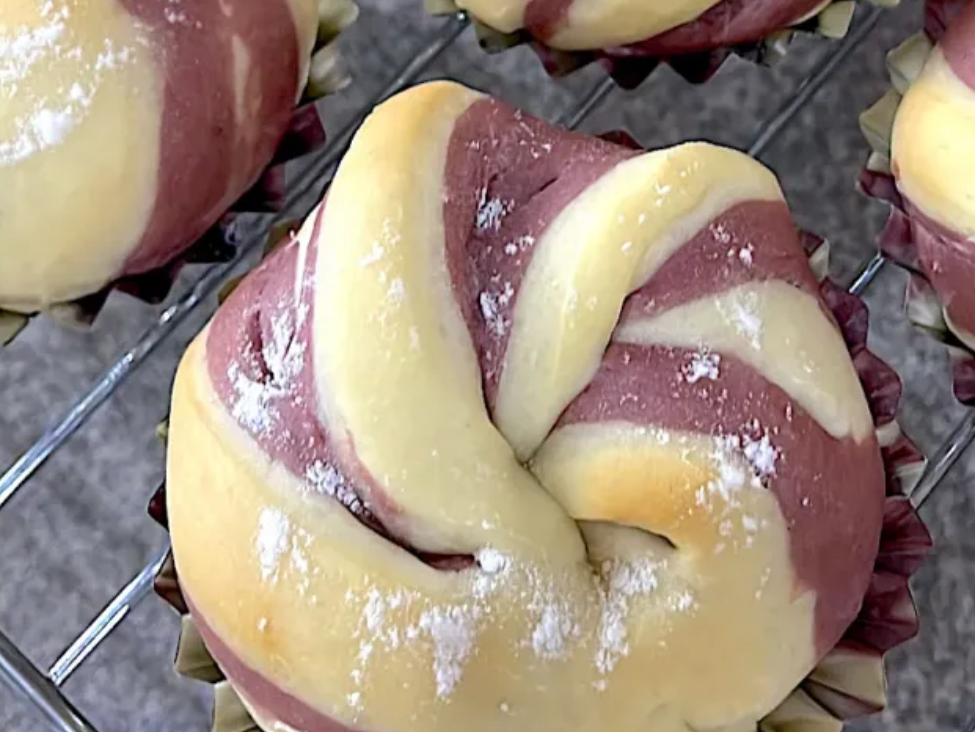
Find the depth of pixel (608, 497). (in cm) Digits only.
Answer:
33.5
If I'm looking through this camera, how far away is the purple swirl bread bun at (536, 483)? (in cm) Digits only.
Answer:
33.8
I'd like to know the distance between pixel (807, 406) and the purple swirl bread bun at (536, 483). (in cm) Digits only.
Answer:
3.3
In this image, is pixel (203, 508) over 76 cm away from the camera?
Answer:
No
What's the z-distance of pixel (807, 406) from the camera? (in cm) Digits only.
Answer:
34.5
